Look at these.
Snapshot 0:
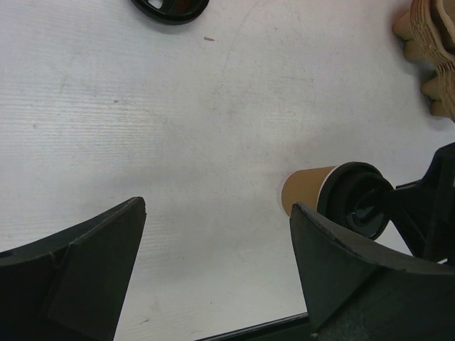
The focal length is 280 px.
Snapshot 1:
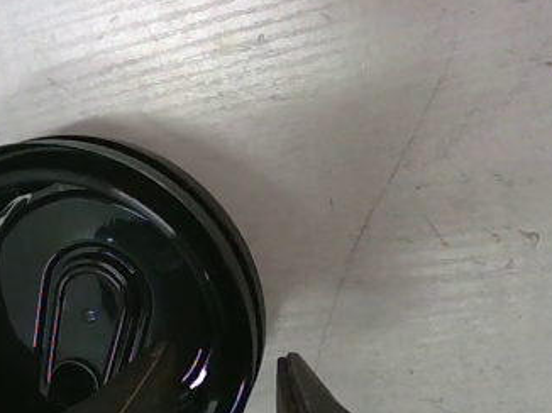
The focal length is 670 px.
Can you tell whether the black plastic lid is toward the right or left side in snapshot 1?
Left

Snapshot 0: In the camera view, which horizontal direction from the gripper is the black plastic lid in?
Right

